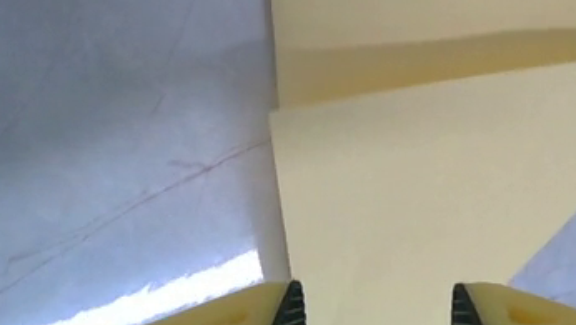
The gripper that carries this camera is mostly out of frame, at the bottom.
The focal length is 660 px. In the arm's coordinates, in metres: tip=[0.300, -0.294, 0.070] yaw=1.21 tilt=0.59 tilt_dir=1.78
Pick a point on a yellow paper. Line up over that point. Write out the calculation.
Yellow paper: pixel (493, 17)
Going straight down, the gripper lands at: (253, 204)
Offset right in the picture ≈ 0.061 m
Offset up in the picture ≈ 0.038 m
Picture right, in the arm's axes = (cos(yaw), sin(yaw)) = (cos(1.21), sin(1.21)) = (0.353, 0.936)
Picture up, in the arm's axes = (-sin(yaw), cos(yaw)) = (-0.936, 0.353)
Move = offset right × picture right + offset up × picture up = 0.061 × (0.353, 0.936) + 0.038 × (-0.936, 0.353) = (-0.014, 0.071) m
New position = tip + move = (0.300, -0.294) + (-0.014, 0.071) = (0.286, -0.223) m
Length of the move = √((-0.014)² + 0.071²) = 0.072 m
Lined up before moving (within 0.02 m)? 0.072 ≥ 0.02, so no
